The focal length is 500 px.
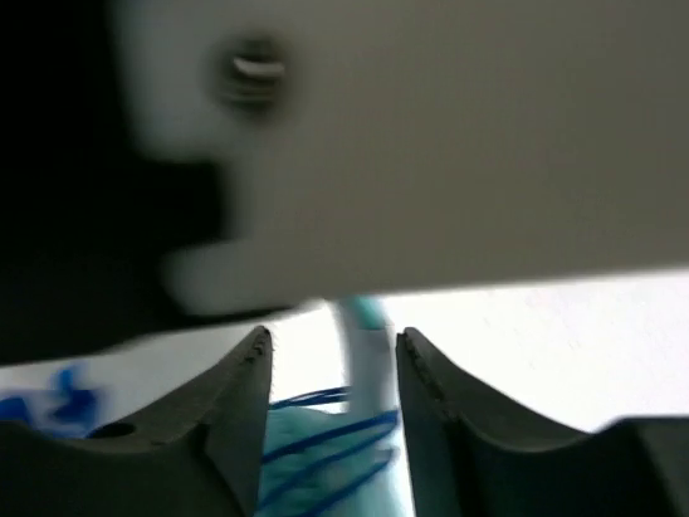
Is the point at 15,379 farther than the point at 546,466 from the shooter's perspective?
Yes

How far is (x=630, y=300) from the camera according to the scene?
0.349 m

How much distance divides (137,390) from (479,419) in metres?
0.208

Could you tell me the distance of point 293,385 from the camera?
0.266 m

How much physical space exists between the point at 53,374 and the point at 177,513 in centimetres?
20.1

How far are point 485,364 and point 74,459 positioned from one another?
290 mm

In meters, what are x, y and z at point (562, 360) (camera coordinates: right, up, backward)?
(0.144, -0.067, -0.326)

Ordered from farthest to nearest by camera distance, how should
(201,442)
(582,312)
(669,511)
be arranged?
(582,312) → (201,442) → (669,511)

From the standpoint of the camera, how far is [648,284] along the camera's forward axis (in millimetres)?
355

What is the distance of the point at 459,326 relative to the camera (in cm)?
30.2

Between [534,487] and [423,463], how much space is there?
56 millimetres

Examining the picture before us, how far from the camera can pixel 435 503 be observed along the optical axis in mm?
91

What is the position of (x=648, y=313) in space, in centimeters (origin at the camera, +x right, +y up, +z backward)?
(21.8, -4.0, -35.4)

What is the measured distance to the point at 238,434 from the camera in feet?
0.308

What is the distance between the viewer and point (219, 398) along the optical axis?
0.086m

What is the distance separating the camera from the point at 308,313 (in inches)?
10.64

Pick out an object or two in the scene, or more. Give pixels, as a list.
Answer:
- headband (366, 349)
- cup (316, 482)

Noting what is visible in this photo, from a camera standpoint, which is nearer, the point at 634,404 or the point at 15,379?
the point at 15,379
